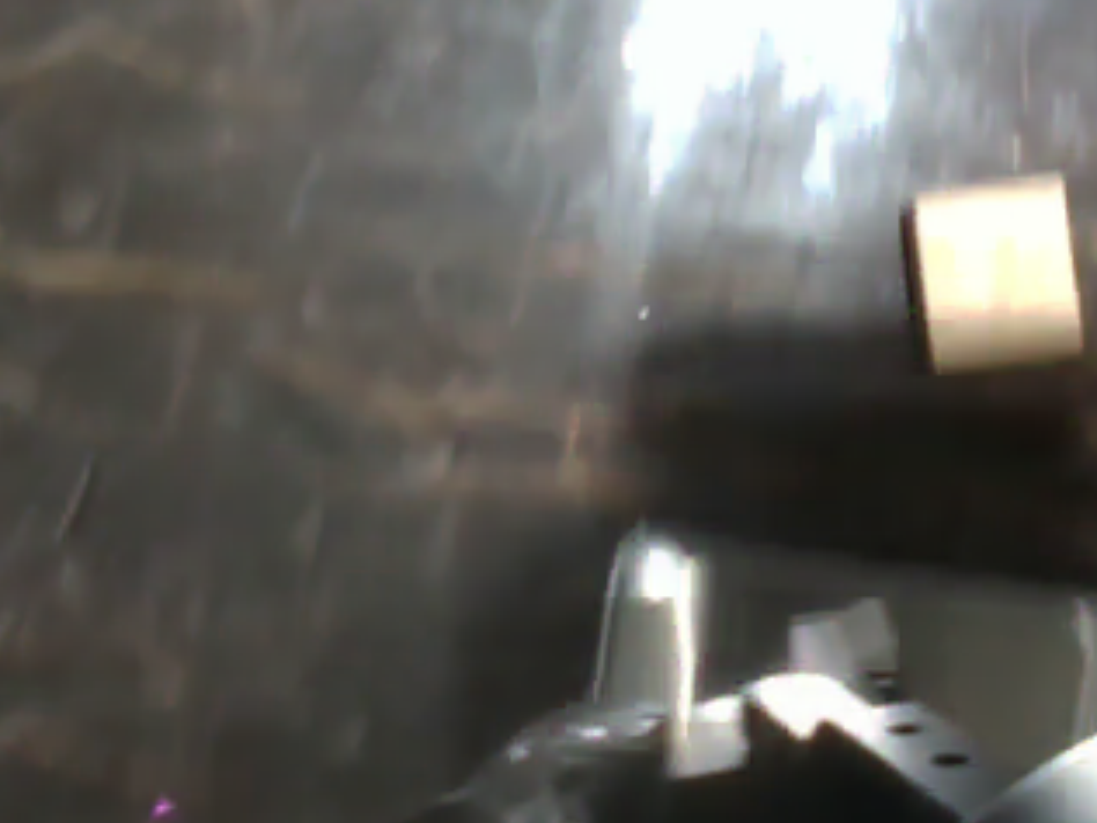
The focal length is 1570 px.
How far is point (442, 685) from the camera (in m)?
0.34
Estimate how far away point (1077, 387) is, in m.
0.34
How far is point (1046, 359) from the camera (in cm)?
31.6
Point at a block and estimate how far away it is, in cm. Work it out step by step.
Position in the image: (998, 276)
Endpoints: (983, 180), (1004, 367)
Size in the image = sqrt((1004 - 983)^2 + (367 - 180)^2) = 188 px
True size ≈ 3.8 cm
Depth = focal length * true size / size in the image = 1570 * 3.8 / 188 = 31.7 cm
